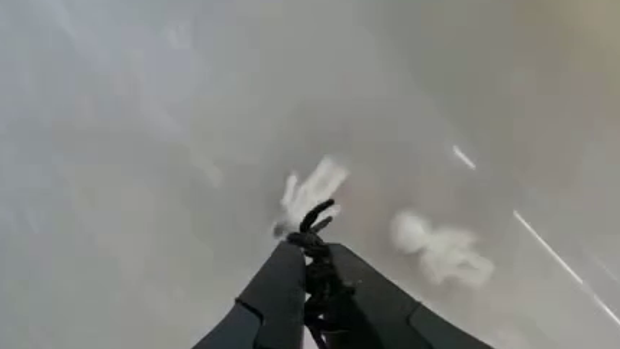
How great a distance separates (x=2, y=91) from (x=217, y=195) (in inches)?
3.86

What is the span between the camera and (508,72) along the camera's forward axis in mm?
168

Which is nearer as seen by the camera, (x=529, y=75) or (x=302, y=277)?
(x=302, y=277)

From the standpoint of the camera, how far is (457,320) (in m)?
0.17

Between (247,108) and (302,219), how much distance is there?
0.05 metres

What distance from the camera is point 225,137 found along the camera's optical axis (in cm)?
17.7

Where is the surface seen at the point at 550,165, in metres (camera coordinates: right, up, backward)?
(0.083, 0.003, -0.169)

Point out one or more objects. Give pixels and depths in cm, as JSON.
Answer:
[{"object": "tiny black spider", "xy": [317, 254], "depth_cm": 10.4}]

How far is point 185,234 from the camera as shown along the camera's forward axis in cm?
18.0

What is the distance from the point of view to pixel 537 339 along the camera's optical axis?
0.17 meters

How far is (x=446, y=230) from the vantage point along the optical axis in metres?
0.17

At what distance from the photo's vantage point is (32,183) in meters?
0.18

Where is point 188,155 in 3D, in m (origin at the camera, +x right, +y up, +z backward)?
(-0.047, 0.007, -0.179)

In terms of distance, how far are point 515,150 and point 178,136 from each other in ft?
0.40

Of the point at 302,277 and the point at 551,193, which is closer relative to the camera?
the point at 302,277

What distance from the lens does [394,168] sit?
173mm

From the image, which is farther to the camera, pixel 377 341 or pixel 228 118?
pixel 228 118

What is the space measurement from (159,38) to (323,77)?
2.52 inches
